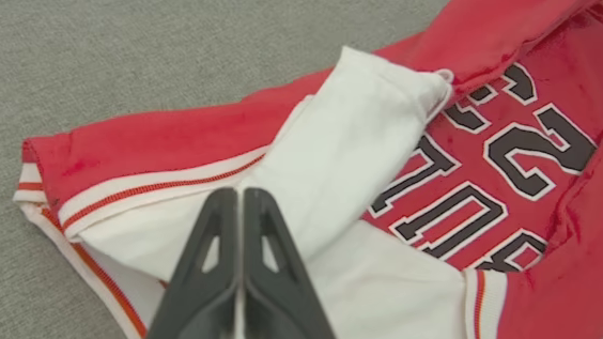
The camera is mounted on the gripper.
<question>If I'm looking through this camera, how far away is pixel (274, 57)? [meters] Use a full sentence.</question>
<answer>In this image, the depth of pixel (274, 57) is roughly 0.304 m.</answer>
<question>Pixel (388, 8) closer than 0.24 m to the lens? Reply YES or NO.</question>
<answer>NO</answer>
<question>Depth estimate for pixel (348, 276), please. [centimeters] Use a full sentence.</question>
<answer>The z-distance from the camera to pixel (348, 276) is 21.8 cm.</answer>
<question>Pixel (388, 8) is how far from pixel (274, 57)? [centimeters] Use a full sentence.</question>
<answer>A string stretched from pixel (274, 57) to pixel (388, 8) would measure 10.2 cm.</answer>
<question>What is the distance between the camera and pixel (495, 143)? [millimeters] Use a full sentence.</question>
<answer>The depth of pixel (495, 143) is 304 mm.</answer>
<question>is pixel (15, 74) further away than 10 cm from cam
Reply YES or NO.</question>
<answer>YES</answer>
